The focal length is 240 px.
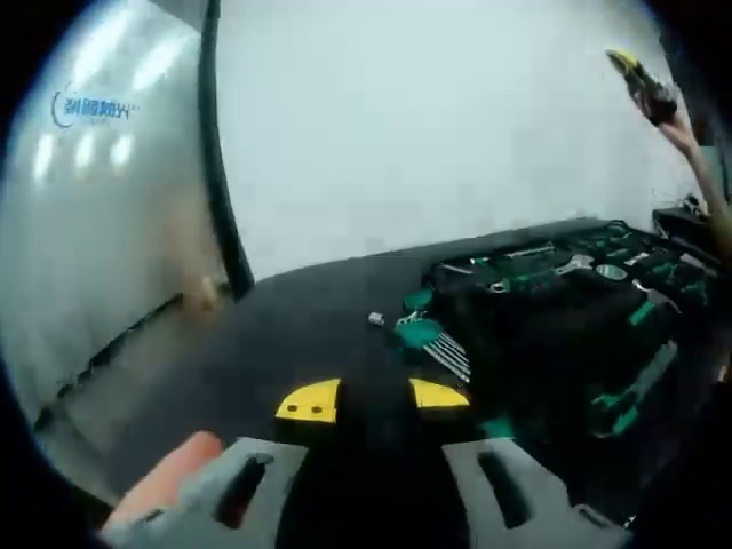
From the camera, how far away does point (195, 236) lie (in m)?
0.549

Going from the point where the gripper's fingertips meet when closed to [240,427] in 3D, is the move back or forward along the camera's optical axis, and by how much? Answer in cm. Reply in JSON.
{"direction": "forward", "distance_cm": 5.0}

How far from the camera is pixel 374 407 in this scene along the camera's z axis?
0.597 ft

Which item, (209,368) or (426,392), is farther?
(209,368)

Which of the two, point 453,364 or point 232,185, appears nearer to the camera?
point 453,364

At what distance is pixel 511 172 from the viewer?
58.5 cm

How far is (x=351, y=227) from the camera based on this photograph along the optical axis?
2.145 ft

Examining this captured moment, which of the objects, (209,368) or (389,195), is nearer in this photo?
(209,368)

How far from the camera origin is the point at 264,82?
500 millimetres

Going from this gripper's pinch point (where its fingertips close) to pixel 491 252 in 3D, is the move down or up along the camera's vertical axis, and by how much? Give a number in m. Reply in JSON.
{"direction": "up", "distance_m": 0.089}

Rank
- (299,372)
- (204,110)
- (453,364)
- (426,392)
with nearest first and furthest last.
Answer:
1. (426,392)
2. (453,364)
3. (299,372)
4. (204,110)

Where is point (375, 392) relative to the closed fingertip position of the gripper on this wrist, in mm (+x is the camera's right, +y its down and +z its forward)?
(7, 56, 76)

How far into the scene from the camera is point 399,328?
282 mm

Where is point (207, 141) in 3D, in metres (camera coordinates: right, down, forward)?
(-0.491, -0.400, 0.524)

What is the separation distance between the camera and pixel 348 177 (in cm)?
60.8

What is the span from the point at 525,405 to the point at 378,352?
0.174 meters

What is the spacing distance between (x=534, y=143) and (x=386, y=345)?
2.450 feet

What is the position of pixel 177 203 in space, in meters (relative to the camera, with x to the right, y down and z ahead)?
(-0.540, -0.200, 0.498)

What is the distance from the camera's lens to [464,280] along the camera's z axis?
11.82 inches

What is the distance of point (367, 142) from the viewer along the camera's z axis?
0.576 meters

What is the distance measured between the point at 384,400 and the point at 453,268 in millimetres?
226

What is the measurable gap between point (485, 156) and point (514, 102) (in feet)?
0.763

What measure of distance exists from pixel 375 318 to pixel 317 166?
1.551 feet

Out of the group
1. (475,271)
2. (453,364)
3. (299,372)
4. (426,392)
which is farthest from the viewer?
(475,271)

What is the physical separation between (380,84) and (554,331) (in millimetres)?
683

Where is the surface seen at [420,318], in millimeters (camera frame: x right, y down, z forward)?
(61, 55, 293)

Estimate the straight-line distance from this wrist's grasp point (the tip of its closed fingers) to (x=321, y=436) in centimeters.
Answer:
6.2
